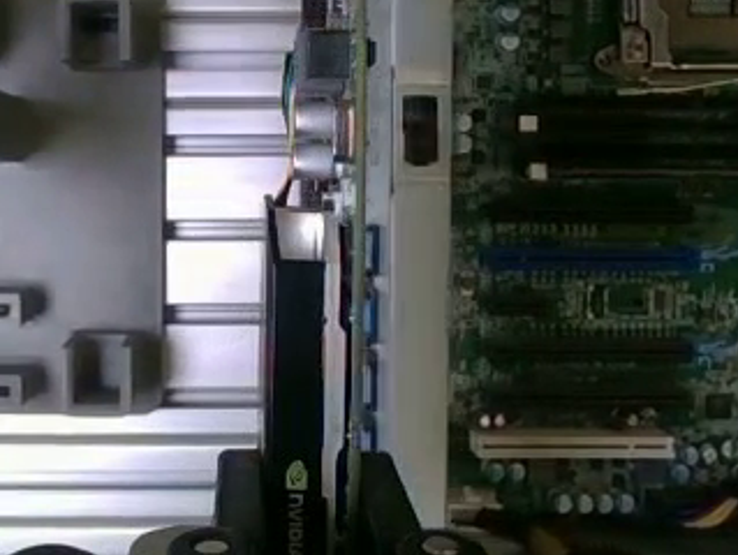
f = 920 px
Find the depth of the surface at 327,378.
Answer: 15.2 cm.
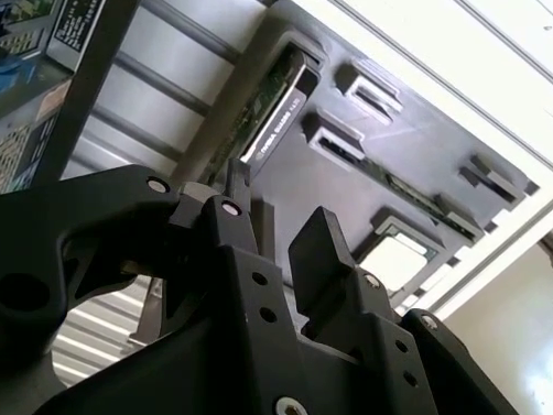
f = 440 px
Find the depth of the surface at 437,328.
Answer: 11.2 cm.
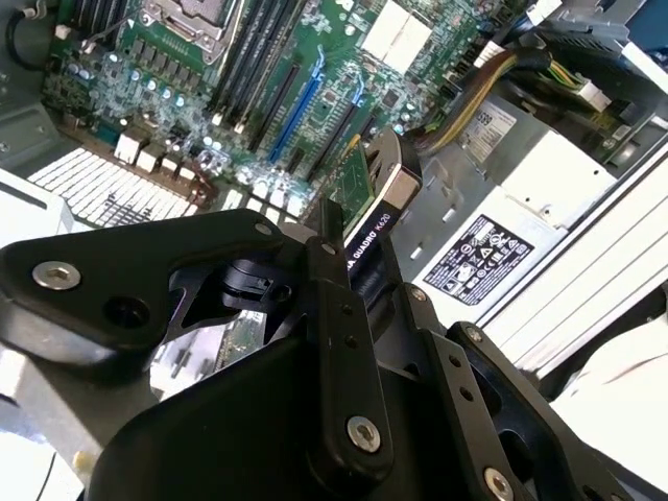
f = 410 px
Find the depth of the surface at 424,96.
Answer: 37.3 cm.
